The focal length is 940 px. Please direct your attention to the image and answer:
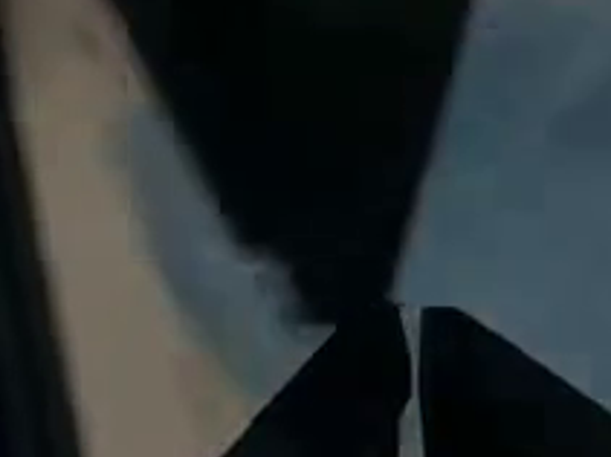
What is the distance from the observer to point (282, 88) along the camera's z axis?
105 millimetres

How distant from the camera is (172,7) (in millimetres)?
108

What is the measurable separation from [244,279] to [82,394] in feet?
0.19

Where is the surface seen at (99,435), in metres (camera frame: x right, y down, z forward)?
(-0.059, 0.059, 0.274)

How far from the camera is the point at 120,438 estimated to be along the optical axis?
10.75 inches

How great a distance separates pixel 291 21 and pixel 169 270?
0.18 metres

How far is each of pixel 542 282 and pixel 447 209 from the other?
32 mm

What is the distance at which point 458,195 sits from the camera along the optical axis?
258 millimetres

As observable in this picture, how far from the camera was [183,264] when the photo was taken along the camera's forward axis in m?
0.27

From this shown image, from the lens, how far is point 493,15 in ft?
0.84

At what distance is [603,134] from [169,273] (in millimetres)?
127

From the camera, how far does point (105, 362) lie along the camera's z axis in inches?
10.78

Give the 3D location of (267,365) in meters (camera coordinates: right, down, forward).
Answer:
(-0.011, 0.038, 0.267)

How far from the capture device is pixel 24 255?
27.8cm

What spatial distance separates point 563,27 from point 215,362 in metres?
0.13

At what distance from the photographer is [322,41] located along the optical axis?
0.10 m

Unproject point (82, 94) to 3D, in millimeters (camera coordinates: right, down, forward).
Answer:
(-65, -40, 274)

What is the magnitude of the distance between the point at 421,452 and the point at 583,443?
0.093 feet
